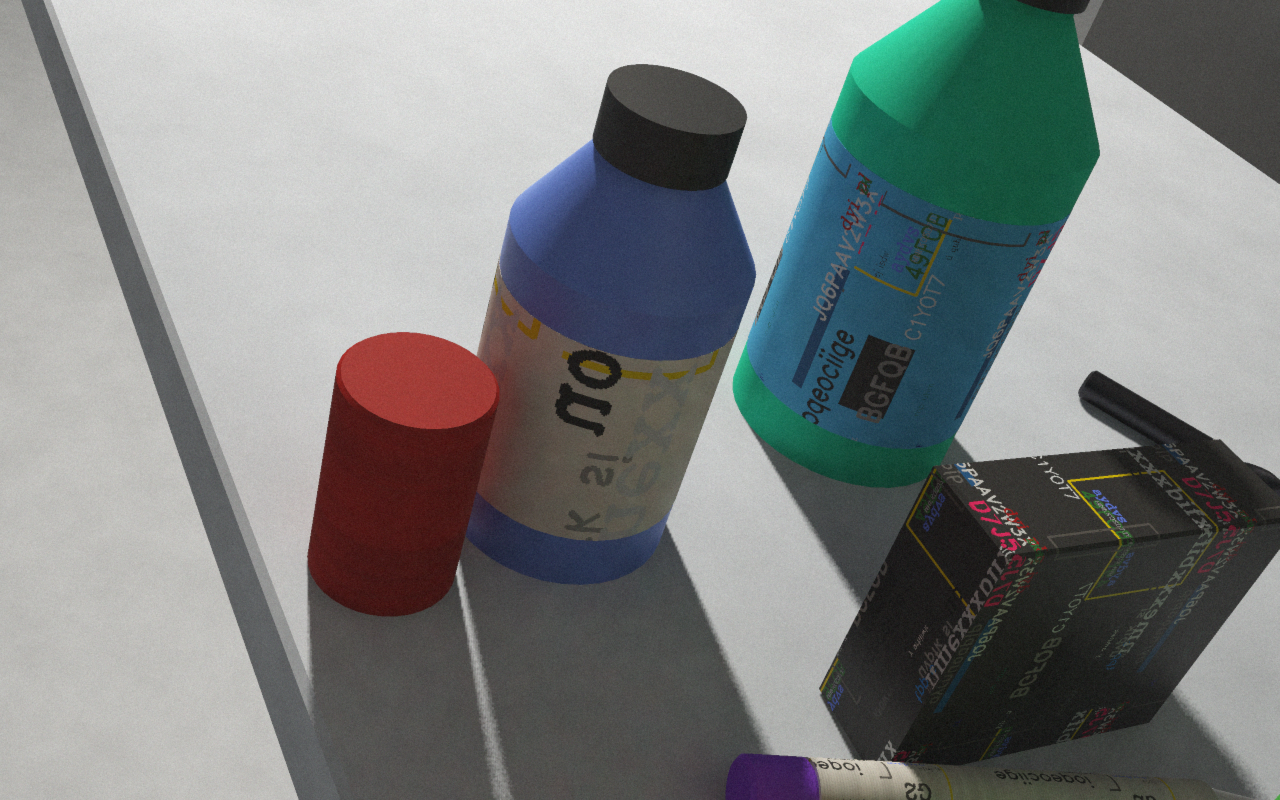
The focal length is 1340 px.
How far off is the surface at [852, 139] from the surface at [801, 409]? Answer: About 7.8 centimetres.
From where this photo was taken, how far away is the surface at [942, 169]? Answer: About 32.5 centimetres.
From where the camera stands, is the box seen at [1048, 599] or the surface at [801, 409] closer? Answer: The box seen at [1048, 599].
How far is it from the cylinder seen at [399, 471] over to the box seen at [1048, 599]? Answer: About 13.4 centimetres.
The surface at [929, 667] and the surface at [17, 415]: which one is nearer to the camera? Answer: The surface at [929, 667].
